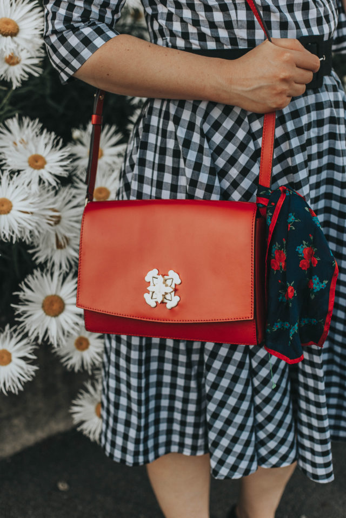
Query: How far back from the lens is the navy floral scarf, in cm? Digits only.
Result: 87.9
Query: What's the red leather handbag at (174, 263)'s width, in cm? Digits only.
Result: 24.0
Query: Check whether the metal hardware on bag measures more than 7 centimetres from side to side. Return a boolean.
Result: false
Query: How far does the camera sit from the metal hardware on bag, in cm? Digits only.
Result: 90.6
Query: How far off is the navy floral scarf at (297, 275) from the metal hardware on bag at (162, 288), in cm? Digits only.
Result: 17.4
